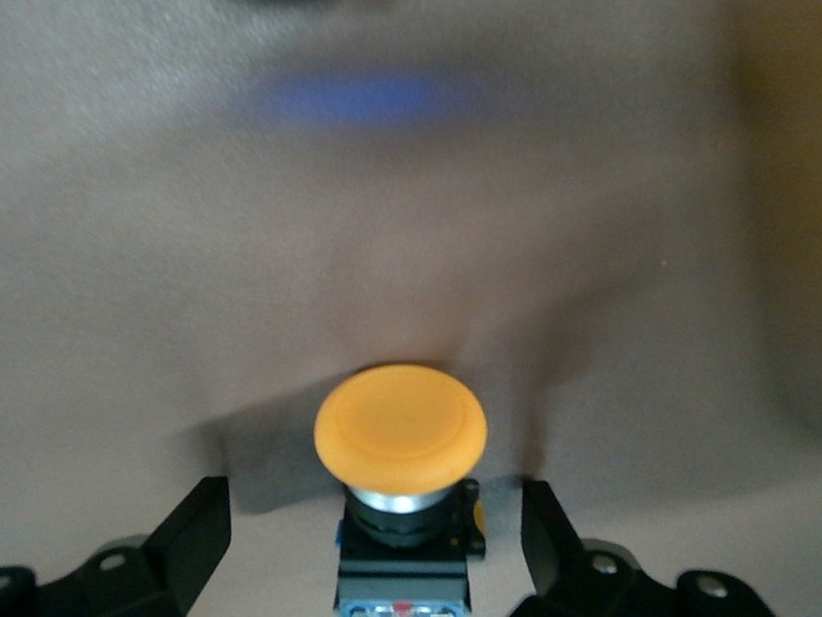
<question>The distance from the gripper fingertips to the yellow-orange cap located at x=401, y=431 is what, in cm? Use a full sentence.</question>
<answer>From the fingertips, the distance to the yellow-orange cap located at x=401, y=431 comes to 6.5 cm.</answer>
